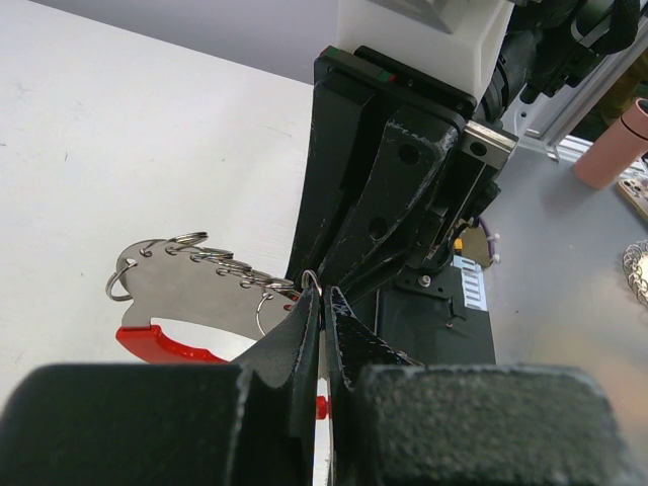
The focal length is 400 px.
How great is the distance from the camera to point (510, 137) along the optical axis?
14.3cm

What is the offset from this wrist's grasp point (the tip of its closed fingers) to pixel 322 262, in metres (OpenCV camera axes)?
(0.000, -0.011, 0.023)

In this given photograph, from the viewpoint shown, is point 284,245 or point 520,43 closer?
point 520,43

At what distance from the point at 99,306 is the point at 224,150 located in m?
0.244

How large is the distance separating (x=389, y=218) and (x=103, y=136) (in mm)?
449

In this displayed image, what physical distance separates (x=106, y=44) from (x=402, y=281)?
0.542 metres

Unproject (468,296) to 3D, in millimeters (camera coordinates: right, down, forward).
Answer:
(165, 54, 460)

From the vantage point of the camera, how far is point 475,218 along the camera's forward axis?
415 millimetres

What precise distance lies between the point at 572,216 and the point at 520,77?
48.8 centimetres

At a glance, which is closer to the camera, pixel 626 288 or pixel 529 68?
pixel 529 68

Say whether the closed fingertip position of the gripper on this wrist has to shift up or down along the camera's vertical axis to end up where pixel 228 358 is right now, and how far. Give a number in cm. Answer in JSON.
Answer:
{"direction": "down", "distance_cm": 8.2}

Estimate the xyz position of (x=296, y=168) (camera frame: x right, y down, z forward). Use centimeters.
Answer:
(-3.9, -10.5, 51.8)

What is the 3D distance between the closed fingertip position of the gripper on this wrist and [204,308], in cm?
5.4

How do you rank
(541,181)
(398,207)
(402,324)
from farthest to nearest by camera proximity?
(541,181) > (402,324) > (398,207)

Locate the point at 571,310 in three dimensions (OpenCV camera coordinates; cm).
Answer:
(30.4, 7.6, 48.8)

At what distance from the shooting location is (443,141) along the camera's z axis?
0.422ft

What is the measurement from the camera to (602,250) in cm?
56.9

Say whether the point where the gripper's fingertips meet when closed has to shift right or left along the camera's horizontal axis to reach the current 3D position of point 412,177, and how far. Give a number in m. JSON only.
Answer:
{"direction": "right", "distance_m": 0.032}

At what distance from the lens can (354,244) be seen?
6.39 inches

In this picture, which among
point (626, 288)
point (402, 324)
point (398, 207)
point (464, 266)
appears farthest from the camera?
point (626, 288)

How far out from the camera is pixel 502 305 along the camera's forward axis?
1.529 feet

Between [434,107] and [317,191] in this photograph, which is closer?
[434,107]

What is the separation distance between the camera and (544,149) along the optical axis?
0.685m

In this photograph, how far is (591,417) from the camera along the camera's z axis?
0.101 ft

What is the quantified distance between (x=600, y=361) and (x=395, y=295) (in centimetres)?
25.5

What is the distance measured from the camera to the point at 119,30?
0.601m

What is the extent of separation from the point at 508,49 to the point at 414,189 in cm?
10.4
